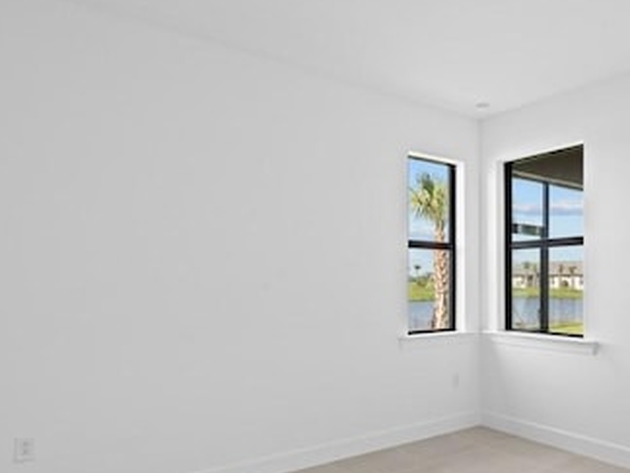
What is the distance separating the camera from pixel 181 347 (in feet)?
10.8

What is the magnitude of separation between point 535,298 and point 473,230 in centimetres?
78

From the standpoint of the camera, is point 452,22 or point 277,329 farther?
point 277,329

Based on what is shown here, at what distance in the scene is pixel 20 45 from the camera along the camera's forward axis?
3042 millimetres

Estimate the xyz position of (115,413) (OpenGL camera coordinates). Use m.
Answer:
(-1.02, -0.94, -3.09)

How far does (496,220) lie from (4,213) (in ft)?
11.0

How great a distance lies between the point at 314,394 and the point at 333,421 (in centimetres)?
26

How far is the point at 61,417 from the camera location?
296cm

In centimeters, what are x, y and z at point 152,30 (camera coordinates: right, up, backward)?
(-84, 109, -338)

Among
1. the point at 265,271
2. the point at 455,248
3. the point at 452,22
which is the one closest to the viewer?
the point at 452,22

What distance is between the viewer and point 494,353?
440cm

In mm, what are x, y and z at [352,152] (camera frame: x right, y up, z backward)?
(291, 574, -4026)

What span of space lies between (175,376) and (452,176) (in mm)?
2756

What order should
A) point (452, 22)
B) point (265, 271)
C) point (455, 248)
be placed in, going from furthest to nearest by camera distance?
point (455, 248) → point (265, 271) → point (452, 22)

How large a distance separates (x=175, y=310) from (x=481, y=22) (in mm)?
2292

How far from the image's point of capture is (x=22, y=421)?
2874mm

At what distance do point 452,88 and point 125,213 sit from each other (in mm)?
2328

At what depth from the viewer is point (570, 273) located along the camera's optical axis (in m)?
3.97

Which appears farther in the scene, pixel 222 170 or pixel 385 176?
pixel 385 176

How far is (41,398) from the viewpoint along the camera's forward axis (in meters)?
2.93

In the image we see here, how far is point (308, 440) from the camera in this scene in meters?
3.66

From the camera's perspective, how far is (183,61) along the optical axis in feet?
11.3

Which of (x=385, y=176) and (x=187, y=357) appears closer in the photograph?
(x=187, y=357)
